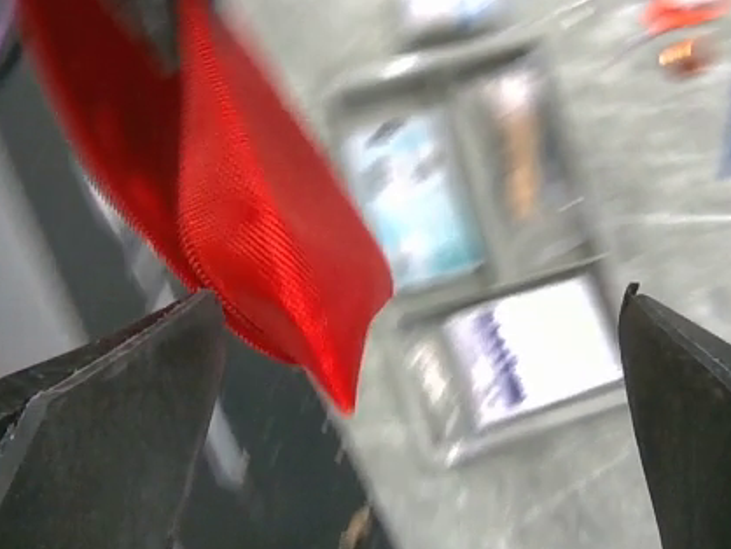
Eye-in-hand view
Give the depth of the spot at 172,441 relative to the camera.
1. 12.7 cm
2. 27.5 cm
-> 1.
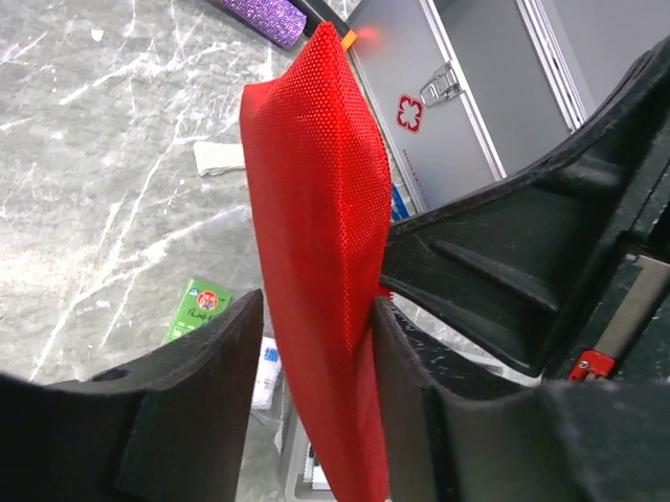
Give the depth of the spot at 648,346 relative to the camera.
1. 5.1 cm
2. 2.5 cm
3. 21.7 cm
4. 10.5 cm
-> 4.
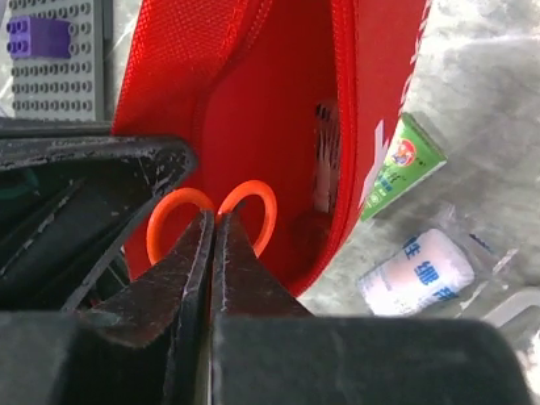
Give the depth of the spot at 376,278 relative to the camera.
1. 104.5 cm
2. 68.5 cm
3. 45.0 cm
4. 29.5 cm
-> 4.
